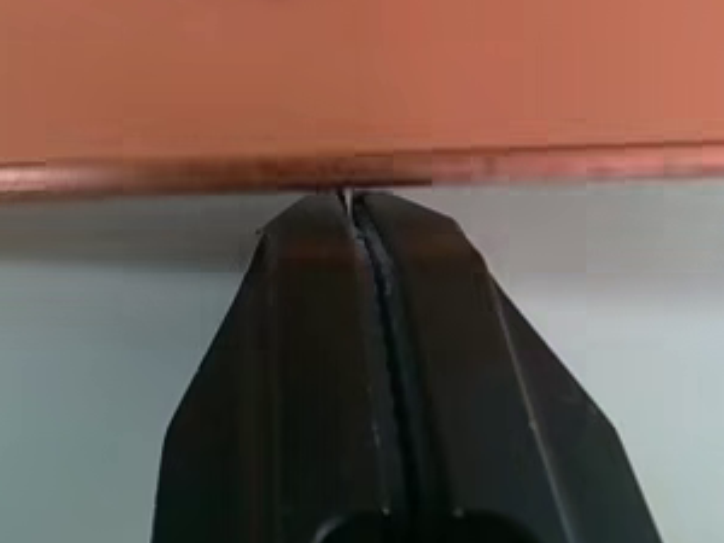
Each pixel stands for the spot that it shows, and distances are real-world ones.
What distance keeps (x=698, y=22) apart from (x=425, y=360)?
0.169 ft

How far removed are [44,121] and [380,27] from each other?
0.109 feet

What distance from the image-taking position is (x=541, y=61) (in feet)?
0.313

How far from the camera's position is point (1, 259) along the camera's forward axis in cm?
9.7

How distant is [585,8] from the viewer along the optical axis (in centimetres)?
9.5

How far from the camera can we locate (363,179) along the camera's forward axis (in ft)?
0.310

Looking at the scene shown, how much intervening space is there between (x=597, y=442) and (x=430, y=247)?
20 mm

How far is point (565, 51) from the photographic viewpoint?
9.6 cm

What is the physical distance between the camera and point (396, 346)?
71 millimetres

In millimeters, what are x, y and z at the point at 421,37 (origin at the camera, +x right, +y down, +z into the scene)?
(6, -23, 92)

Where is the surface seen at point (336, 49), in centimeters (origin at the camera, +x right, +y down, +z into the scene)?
(-0.2, -2.1, 9.1)

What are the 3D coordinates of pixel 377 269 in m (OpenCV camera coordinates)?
(0.001, 0.000, 0.078)

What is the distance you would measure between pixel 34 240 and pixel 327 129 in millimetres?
34

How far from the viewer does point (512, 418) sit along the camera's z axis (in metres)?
0.066

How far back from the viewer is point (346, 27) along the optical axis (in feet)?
0.296

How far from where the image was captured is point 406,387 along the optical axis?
2.66 inches

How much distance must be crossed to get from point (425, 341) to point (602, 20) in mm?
45
